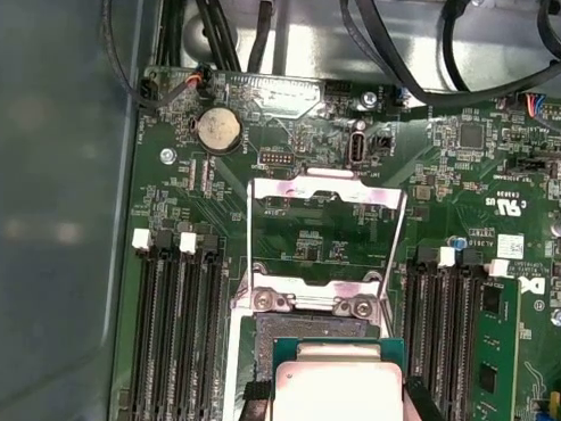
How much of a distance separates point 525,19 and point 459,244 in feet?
0.429

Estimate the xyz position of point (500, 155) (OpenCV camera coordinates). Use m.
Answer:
(0.108, -0.027, 0.216)

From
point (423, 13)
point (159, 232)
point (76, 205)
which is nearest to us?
point (76, 205)

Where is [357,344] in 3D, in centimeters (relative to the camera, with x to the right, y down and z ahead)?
(2.6, 4.5, 15.1)

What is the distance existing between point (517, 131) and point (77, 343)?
0.221 m

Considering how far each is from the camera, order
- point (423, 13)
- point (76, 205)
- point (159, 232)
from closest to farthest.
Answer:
point (76, 205)
point (159, 232)
point (423, 13)

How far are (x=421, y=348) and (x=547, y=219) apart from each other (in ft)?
0.293

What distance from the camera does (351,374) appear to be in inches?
5.68

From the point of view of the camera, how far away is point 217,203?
218mm

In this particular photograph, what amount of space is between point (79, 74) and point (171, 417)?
0.152m

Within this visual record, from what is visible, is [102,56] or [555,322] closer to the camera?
[102,56]

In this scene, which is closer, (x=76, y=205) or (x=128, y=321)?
(x=76, y=205)

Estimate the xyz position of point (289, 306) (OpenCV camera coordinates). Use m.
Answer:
(0.004, 0.044, 0.208)

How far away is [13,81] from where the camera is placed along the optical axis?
5.11 inches

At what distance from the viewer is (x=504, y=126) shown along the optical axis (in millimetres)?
217

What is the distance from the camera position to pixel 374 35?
0.168m

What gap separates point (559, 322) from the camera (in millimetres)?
207

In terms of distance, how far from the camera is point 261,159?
0.219m

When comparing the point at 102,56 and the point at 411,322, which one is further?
the point at 411,322

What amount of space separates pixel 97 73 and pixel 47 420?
131 millimetres

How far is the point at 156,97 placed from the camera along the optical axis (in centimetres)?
21.9

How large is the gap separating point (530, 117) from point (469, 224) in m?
0.063

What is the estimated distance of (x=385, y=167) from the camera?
217mm
